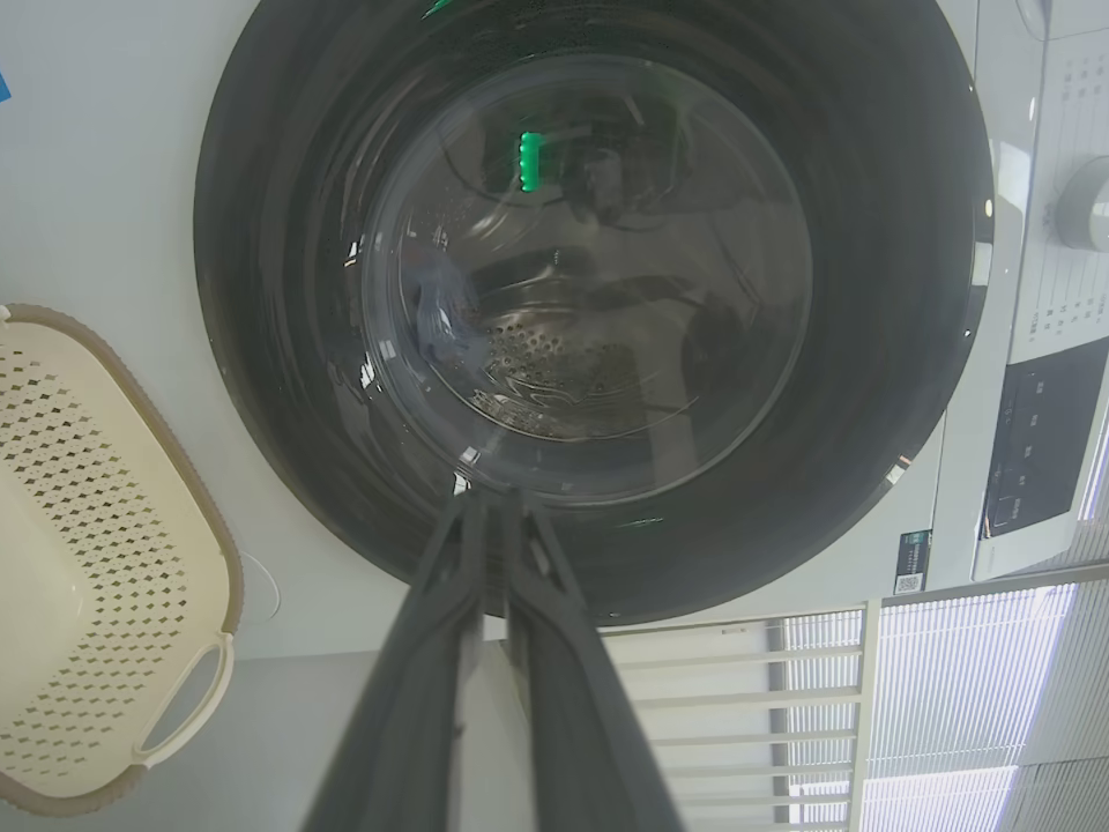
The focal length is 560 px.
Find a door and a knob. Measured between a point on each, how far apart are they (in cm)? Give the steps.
Door: at (291, 230), depth ≈ 34.9 cm
Knob: at (1100, 202), depth ≈ 31.5 cm
Offset in the image plane ≈ 48.9 cm
Depth offset = 34.9 − 31.5 = 3.4 cm
Total distance = √(offset in the image plane² + depth offset²) = √(48.9² + 3.4²) = 49.0 cm
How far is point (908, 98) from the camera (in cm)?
27.9
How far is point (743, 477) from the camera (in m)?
0.403
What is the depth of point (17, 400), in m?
0.406
